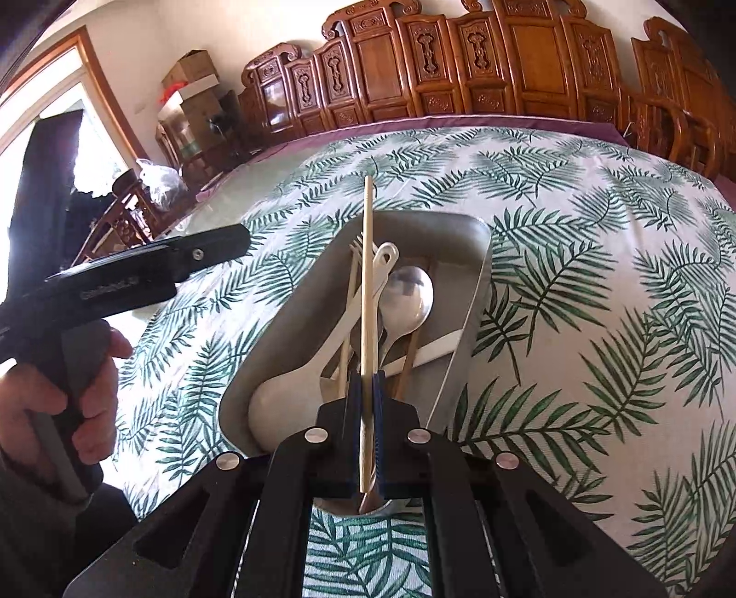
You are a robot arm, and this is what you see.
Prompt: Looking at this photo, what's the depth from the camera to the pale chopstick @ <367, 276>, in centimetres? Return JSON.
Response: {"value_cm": 15.2}

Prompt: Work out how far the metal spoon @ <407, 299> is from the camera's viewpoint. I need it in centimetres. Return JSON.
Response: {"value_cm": 19.2}

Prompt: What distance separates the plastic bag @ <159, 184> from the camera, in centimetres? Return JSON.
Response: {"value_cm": 134.6}

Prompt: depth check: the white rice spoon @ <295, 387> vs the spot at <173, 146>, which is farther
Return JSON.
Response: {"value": "spot at <173, 146>"}

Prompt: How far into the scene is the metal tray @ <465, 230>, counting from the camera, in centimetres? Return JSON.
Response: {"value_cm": 19.9}

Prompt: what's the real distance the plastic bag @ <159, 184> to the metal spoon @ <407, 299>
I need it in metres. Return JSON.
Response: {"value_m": 1.974}

